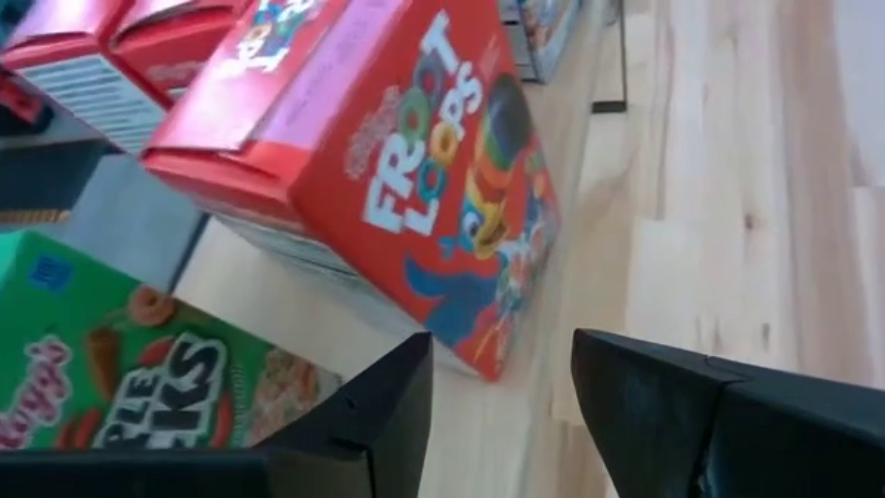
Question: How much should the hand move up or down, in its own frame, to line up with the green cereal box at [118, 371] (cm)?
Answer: Looks like 1.0 cm down.

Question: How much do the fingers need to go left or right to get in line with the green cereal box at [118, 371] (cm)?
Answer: I'd say 9.6 cm to the left.

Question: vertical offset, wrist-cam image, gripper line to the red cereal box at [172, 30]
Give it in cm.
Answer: Offset is 7.1 cm up.

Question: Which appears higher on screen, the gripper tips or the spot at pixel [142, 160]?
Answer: In the picture, the spot at pixel [142, 160] appears higher than the gripper tips.

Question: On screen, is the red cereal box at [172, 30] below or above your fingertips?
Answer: The red cereal box at [172, 30] appears above the fingertips in the frame.

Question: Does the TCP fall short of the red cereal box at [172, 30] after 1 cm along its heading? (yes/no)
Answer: Yes

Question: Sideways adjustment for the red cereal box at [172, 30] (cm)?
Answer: 7.8 cm to the left to line up with the red cereal box at [172, 30].

